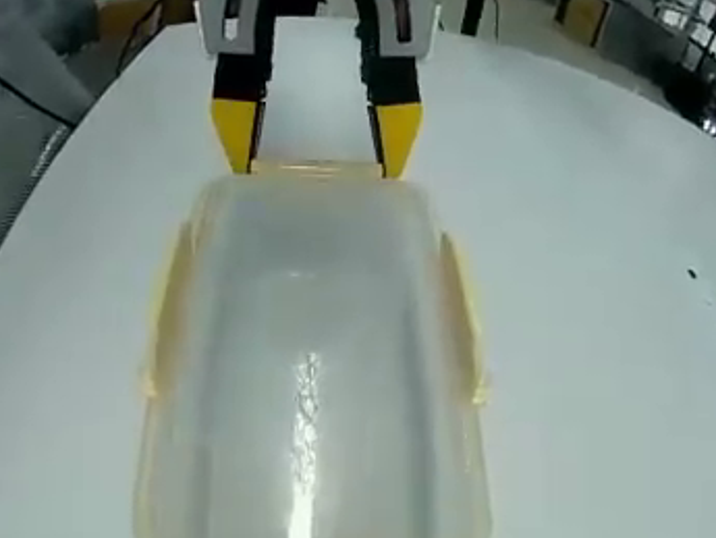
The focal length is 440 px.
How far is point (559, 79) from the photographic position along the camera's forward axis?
0.581 meters

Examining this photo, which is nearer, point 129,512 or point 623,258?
point 129,512

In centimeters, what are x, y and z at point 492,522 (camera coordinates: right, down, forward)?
(6.8, 11.5, 17.5)

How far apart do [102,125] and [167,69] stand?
13.3 cm

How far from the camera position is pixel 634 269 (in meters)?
0.315

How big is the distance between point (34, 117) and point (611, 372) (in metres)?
0.542

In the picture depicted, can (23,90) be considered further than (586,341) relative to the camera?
Yes

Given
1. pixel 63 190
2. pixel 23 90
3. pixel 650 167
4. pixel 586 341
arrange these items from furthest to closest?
pixel 650 167 > pixel 23 90 > pixel 63 190 > pixel 586 341

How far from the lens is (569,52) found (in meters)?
3.280

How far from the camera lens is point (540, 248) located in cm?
30.6

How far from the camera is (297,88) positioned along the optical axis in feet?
1.390

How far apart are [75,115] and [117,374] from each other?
1.149 ft

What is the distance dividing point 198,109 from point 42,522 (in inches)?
14.48

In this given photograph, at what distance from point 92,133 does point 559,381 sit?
43.9cm

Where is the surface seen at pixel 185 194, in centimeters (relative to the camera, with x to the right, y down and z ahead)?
(-12.1, -5.9, 30.0)

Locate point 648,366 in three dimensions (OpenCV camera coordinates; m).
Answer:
(0.204, 0.052, 0.252)

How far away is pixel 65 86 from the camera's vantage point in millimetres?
380

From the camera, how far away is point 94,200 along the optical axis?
293mm

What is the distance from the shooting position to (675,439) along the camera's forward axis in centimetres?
21.9

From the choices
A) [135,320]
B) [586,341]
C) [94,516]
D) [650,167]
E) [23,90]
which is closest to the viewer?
[94,516]

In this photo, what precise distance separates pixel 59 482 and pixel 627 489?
0.310 m

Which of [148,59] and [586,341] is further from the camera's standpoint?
[148,59]

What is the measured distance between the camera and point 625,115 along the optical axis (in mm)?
561
